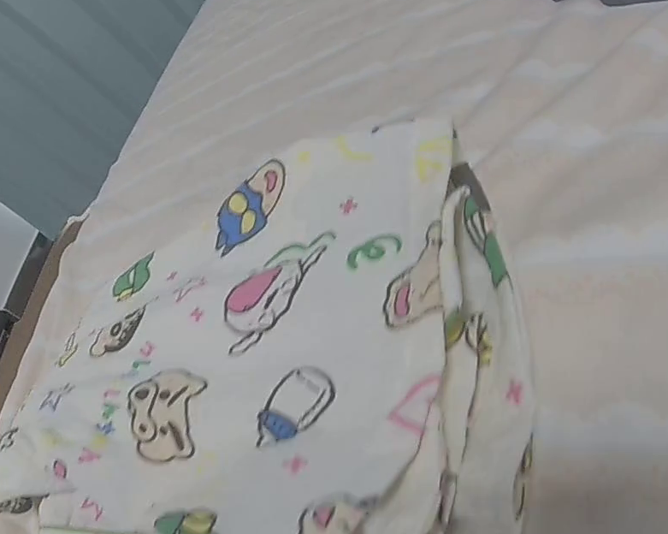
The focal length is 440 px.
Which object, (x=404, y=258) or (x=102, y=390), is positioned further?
(x=102, y=390)

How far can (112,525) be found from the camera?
0.171 meters

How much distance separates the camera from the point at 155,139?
546mm

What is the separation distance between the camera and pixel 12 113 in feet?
4.588

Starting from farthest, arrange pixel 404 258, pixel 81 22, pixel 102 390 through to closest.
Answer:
1. pixel 81 22
2. pixel 102 390
3. pixel 404 258

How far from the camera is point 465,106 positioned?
0.946 ft

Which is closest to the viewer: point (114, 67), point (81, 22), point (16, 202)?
point (81, 22)

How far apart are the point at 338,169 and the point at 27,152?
1828mm

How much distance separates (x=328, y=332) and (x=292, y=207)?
7.1cm

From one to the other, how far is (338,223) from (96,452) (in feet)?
0.500

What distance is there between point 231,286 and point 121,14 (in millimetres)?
1455

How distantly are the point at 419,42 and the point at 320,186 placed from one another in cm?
23.3

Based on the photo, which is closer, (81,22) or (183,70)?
(183,70)

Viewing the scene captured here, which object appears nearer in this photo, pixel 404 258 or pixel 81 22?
pixel 404 258

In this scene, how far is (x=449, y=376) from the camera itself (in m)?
0.139

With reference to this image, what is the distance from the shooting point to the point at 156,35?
1342 millimetres

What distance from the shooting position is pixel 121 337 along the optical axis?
22.9cm

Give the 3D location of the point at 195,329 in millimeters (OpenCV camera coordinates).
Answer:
(-65, 28, 205)

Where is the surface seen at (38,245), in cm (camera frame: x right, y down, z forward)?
(-134.5, -17.8, 182.1)

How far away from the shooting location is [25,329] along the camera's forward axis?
4.905ft

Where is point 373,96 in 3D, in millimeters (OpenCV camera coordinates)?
(32, -127, 347)

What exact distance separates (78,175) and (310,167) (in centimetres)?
180.8

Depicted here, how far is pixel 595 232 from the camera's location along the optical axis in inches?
7.64
